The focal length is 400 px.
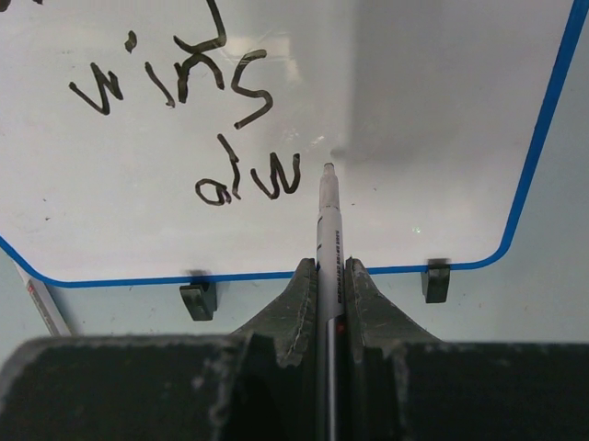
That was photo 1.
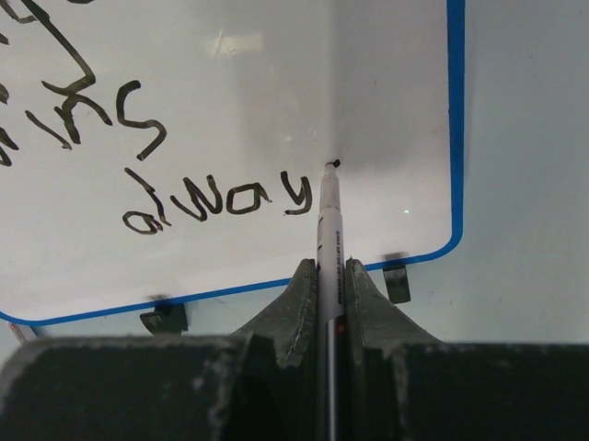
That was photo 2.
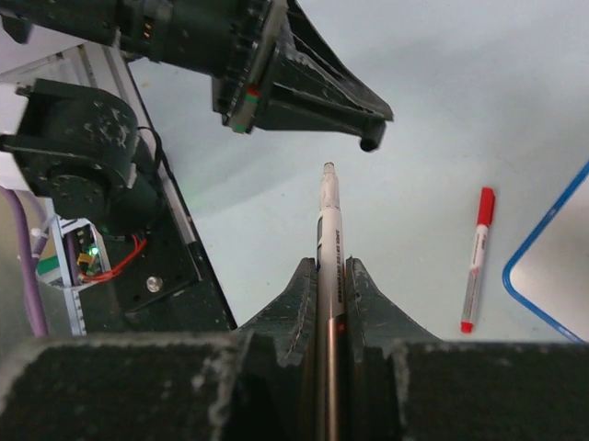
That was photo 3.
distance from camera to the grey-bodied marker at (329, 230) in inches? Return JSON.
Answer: {"value_in": 5.7}
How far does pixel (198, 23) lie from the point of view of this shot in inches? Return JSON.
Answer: {"value_in": 8.2}
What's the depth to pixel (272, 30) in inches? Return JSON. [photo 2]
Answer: {"value_in": 5.3}
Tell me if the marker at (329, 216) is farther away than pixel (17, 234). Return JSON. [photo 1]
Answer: {"value": false}
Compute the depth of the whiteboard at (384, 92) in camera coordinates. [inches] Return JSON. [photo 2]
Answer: {"value_in": 5.8}
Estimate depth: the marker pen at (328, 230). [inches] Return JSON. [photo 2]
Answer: {"value_in": 5.9}
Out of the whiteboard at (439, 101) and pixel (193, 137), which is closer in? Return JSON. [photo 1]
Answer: {"value": "whiteboard at (439, 101)"}
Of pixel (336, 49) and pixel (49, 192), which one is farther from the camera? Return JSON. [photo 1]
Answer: {"value": "pixel (49, 192)"}
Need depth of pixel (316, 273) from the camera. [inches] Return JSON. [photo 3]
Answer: {"value_in": 5.0}
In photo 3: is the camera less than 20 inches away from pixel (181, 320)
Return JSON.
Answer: {"value": true}
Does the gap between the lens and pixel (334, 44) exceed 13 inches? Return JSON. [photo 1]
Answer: {"value": false}
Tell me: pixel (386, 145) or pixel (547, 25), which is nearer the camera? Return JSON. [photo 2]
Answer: {"value": "pixel (386, 145)"}
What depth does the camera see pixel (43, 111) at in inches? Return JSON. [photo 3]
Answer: {"value_in": 11.9}
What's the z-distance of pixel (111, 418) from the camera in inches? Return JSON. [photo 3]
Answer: {"value_in": 1.3}
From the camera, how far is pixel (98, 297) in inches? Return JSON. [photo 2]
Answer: {"value_in": 10.3}
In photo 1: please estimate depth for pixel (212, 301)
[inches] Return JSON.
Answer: {"value_in": 10.6}
